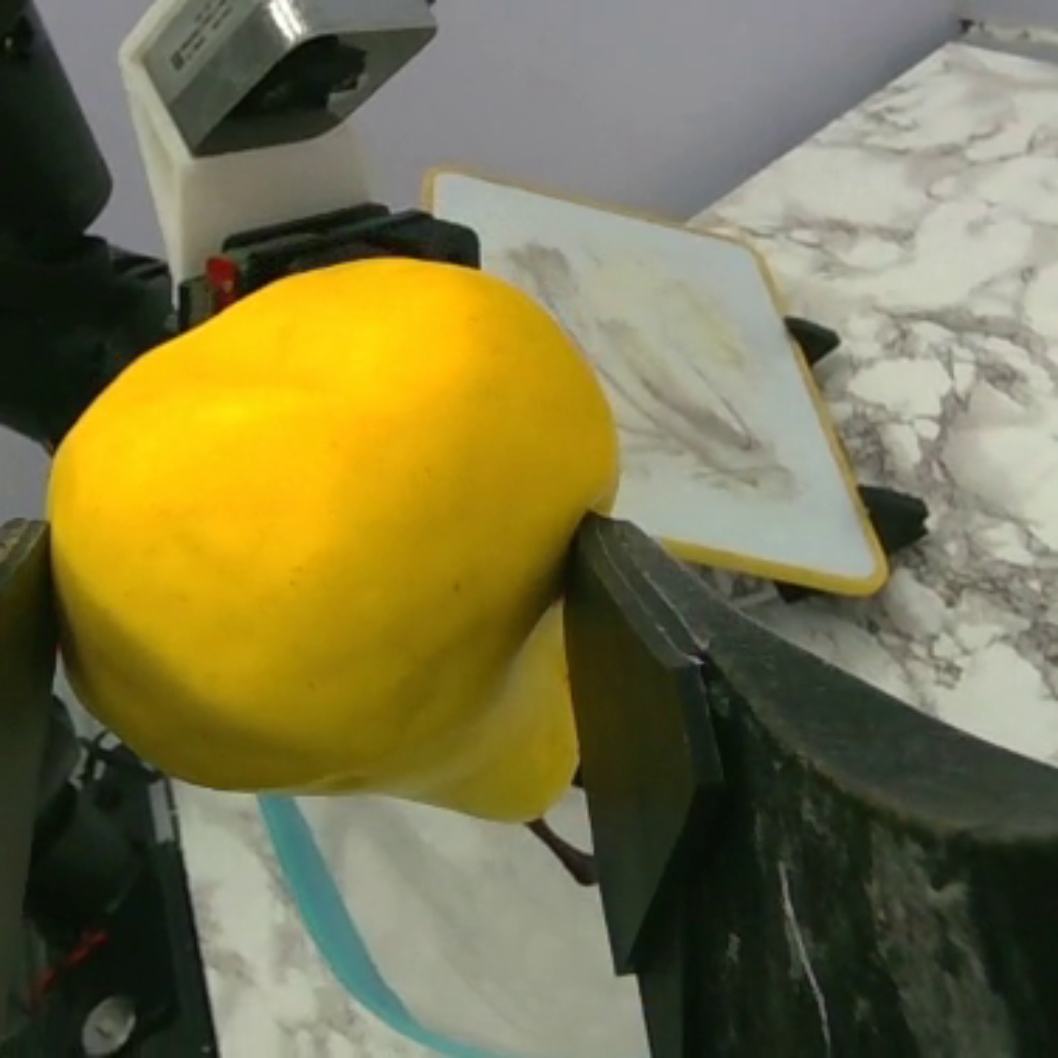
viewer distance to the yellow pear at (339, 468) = 4.9 in
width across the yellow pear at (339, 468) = 2.3 in
